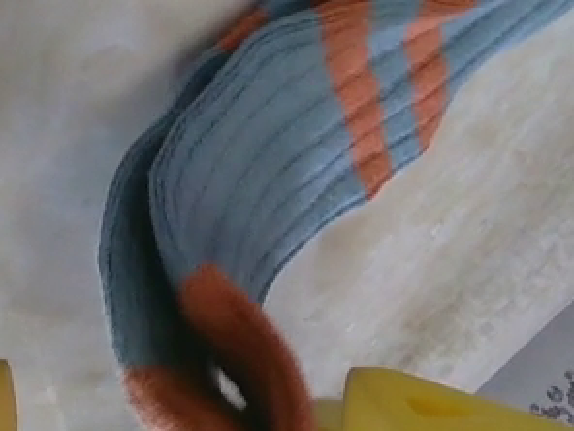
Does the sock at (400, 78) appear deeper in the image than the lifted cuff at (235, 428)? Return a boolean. True
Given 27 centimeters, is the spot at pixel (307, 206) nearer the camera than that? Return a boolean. True
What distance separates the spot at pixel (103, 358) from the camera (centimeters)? It's roughly 20.0 centimeters from the lens.
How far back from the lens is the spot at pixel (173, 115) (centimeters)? 14.0 centimeters, roughly.
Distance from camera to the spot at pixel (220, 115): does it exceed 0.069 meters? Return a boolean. True
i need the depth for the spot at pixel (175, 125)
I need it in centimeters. Somewhere near 13.6 centimeters.
